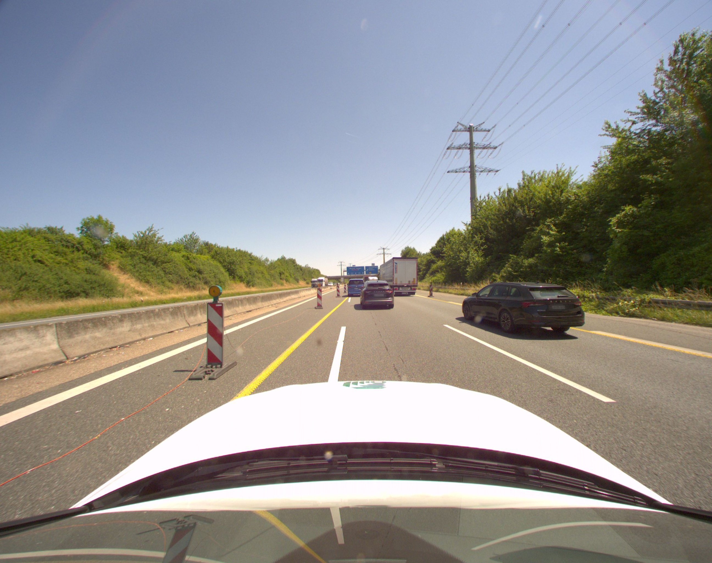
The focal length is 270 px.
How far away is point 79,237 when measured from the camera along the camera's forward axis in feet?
104

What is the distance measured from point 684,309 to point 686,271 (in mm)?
3642

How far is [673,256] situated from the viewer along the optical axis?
39.4ft

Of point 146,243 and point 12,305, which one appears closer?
point 12,305

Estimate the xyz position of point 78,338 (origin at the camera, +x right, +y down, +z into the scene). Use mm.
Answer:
(-6197, 1273, 5841)

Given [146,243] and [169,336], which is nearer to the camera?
[169,336]

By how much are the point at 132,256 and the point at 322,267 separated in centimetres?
3918

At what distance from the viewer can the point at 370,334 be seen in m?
7.71

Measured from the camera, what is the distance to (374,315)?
1196 centimetres

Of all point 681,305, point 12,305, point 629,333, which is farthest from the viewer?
point 12,305

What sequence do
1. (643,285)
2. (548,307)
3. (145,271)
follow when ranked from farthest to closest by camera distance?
1. (145,271)
2. (643,285)
3. (548,307)

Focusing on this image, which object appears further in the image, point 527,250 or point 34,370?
point 527,250

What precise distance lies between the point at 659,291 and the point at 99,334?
21084 mm

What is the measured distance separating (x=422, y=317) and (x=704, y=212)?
15278 mm

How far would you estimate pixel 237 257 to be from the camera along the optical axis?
219 feet

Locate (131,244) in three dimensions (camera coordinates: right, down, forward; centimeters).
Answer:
(-3416, -517, 3975)

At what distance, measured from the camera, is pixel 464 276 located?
123 feet

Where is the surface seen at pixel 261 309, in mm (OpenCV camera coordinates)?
(-6016, 1767, 16054)

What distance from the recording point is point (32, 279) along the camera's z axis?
2323 centimetres

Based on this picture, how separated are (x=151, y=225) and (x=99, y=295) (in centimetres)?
1922

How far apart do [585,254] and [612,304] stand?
325 inches

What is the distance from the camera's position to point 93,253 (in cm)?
3151

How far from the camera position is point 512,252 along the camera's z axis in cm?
2887
